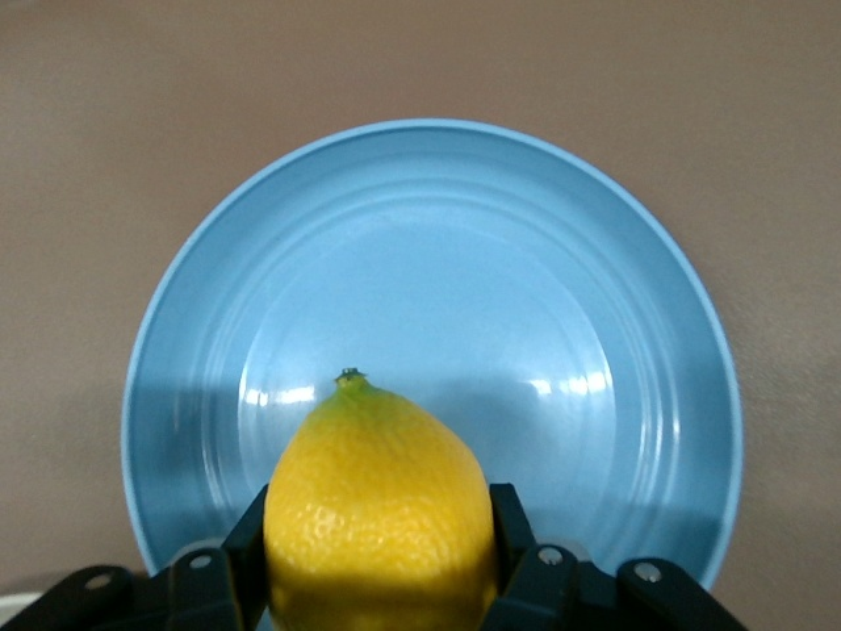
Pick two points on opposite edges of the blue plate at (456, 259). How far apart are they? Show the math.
True span ≈ 19.8 cm
Edges: (136, 341), (729, 356)
Span in the image = √((729 − 136)² + (356 − 341)²) = 593 px
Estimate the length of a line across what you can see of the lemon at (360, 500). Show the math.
True span ≈ 5.7 cm
Edges: (266, 500), (489, 500)
Span in the image = 489 − 266 = 223 px
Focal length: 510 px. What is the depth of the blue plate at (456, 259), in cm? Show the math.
Distance = focal length × true span ÷ span in the image = 510 × 19.8 ÷ 593 = 17.0 cm
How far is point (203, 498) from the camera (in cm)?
18.5
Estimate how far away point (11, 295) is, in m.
0.217
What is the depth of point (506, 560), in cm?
12.4
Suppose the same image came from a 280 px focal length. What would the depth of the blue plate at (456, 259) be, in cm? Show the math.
Distance = focal length × true span ÷ span in the image = 280 × 19.8 ÷ 593 = 9.3 cm
